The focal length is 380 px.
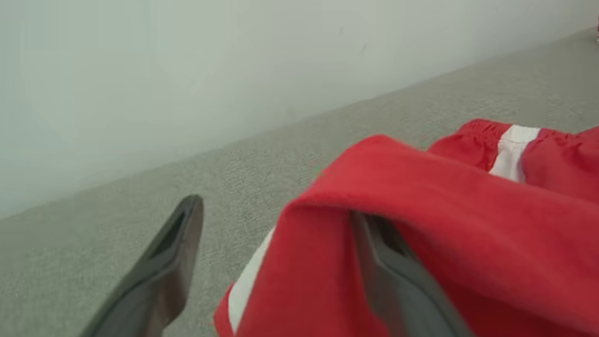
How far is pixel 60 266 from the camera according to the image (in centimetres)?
22.4

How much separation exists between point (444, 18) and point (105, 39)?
44.3 centimetres

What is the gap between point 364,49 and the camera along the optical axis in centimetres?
51.8

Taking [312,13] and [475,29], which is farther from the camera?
[475,29]

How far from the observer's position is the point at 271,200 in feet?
0.829

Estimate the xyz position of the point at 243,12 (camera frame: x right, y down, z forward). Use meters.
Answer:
(-0.065, -0.180, 0.435)

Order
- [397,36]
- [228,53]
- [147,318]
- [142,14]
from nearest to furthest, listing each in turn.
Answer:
[147,318] → [142,14] → [228,53] → [397,36]

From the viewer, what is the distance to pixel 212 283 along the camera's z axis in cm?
19.7

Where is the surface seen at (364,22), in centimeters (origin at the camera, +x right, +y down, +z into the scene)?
(8.3, -18.9, 50.2)

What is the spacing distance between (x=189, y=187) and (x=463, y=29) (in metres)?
0.479

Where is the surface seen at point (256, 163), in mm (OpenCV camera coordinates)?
(-35, -5, 299)

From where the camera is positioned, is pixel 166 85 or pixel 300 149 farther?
pixel 166 85

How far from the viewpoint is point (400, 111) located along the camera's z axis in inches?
13.54

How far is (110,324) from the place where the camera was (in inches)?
2.47

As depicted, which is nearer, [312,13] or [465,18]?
[312,13]

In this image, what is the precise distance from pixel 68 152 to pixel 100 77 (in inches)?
3.95

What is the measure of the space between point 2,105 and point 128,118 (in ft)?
0.425

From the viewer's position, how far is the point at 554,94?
1.085ft

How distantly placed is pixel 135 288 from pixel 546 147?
0.718 ft

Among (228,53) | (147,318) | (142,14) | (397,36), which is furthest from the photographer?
(397,36)

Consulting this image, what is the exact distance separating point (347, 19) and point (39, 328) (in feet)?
1.508

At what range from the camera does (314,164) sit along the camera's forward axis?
0.284 meters

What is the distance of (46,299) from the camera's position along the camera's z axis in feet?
0.659
